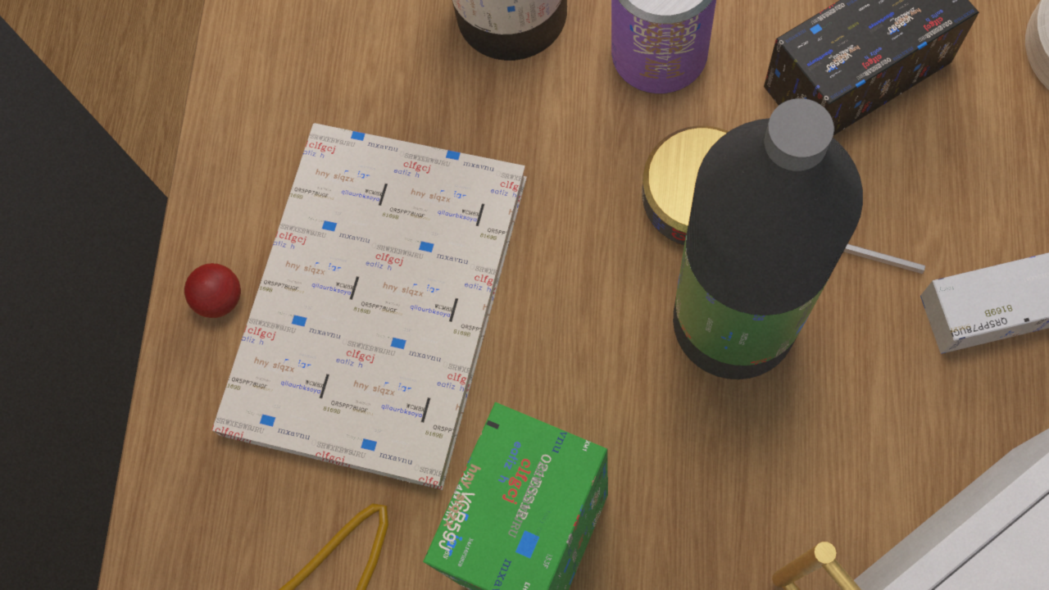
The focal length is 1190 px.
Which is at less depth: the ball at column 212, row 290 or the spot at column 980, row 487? the spot at column 980, row 487
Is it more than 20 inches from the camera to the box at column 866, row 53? yes
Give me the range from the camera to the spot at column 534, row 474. 25.5 inches
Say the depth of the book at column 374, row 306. 33.4 inches
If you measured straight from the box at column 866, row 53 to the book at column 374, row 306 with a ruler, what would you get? 15.3 inches
